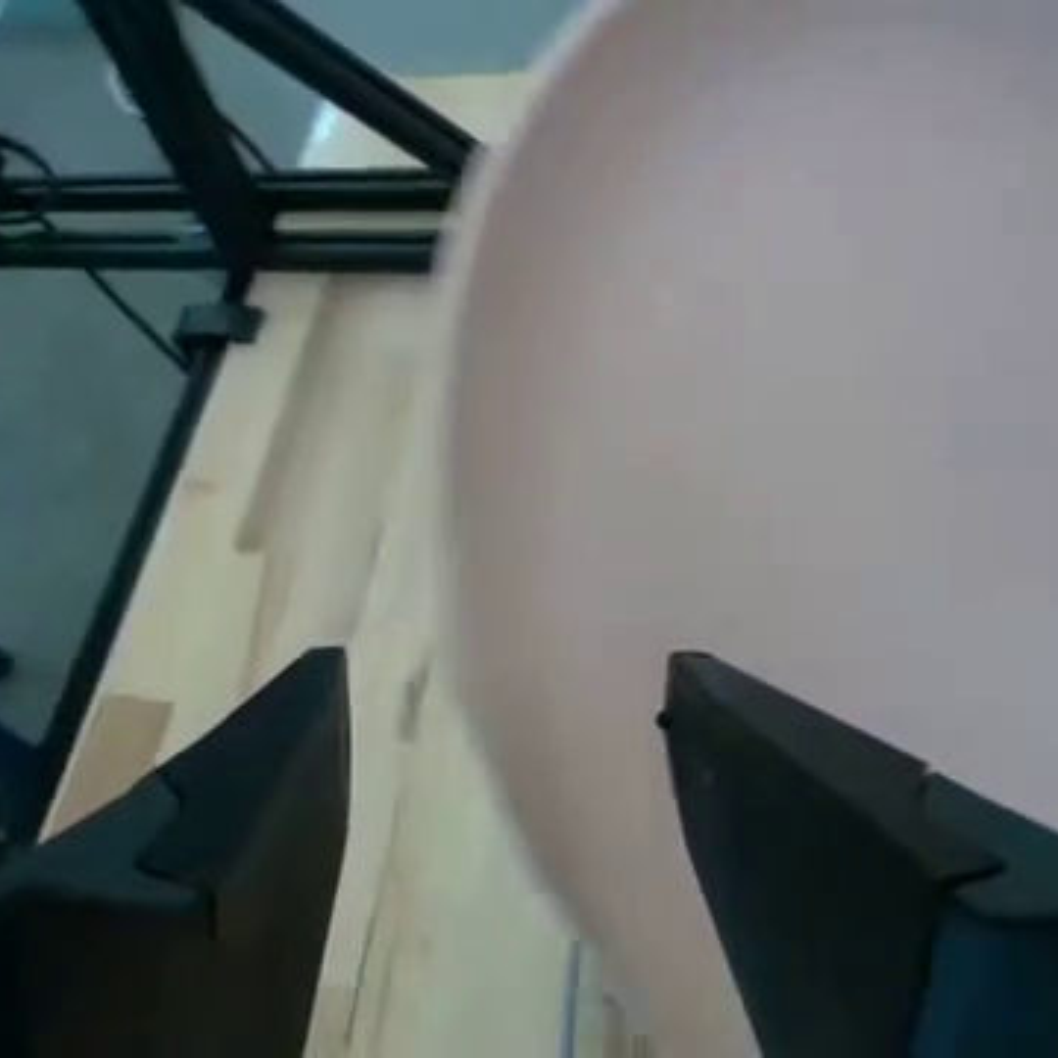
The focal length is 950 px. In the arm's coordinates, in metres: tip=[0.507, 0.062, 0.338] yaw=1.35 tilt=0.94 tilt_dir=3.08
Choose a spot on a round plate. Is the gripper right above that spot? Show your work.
Round plate: at (900, 260)
Where the gripper would land: (627, 1009)
Error right in the image ≈ 0.067 m
Error up in the image ≈ 0.083 m
Image right, in the arm's axes = (cos(yaw), sin(yaw)) = (cos(1.35), sin(1.35)) = (0.219, 0.976)
Image up, in the arm's axes = (-sin(yaw), cos(yaw)) = (-0.976, 0.219)
Move = error right × image right + error up × image up = 0.067 × (0.219, 0.976) + 0.083 × (-0.976, 0.219) = (-0.066, 0.084) m
Target = tip + move = (0.507, 0.062) + (-0.066, 0.084) = (0.441, 0.146) m
Distance to move = √((-0.066)² + 0.084²) = 0.107 m
Lined up (within 0.02 m)? 0.107 ≥ 0.02, so no
